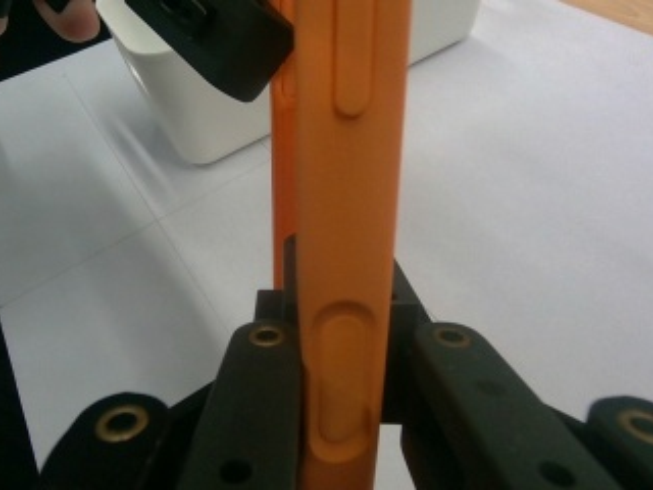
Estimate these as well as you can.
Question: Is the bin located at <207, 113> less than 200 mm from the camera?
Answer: No.

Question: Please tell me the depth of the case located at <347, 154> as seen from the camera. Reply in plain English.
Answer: The distance from the camera to the case located at <347, 154> is 58 mm.

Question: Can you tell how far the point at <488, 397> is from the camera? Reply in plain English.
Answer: The point at <488, 397> sits 60 mm from the camera.

